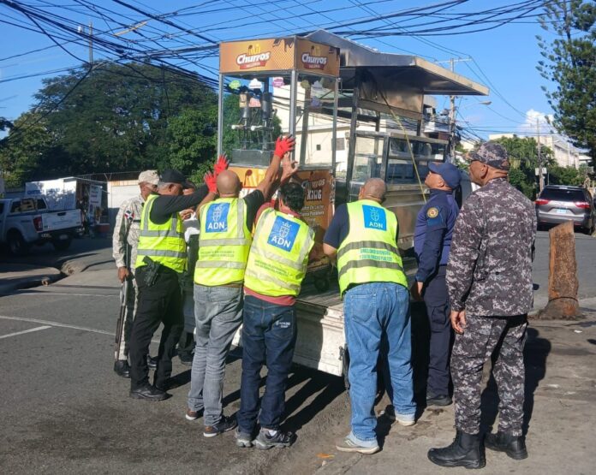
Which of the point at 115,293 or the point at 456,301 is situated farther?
the point at 115,293

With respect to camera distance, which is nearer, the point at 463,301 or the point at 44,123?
the point at 463,301

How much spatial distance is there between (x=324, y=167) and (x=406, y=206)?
5.77 feet

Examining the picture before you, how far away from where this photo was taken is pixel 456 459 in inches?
167

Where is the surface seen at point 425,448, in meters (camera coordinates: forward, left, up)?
(4.60, -0.89, -1.49)

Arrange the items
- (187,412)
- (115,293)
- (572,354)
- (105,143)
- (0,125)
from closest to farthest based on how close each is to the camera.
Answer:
(187,412) < (572,354) < (115,293) < (0,125) < (105,143)

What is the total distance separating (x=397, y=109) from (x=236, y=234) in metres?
4.88

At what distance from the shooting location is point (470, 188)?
385 inches

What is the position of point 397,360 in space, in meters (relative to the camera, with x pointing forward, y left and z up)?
(4.93, -0.75, -0.93)

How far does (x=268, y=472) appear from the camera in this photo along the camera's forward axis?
4410mm

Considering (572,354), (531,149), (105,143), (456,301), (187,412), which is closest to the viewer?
(456,301)

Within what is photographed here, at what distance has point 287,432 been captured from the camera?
4.86 metres

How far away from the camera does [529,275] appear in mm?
4250

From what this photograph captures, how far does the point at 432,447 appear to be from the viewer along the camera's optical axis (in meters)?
4.62

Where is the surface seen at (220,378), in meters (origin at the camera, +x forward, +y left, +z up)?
(4.93, 0.58, -1.06)

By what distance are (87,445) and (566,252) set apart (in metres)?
6.77

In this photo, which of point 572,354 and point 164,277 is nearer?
point 164,277

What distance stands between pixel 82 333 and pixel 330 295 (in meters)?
3.71

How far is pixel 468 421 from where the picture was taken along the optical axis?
4234mm

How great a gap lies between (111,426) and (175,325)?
4.02ft

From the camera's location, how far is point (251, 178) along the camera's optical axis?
6.80 m

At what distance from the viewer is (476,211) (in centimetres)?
417

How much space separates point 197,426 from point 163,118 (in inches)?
1783
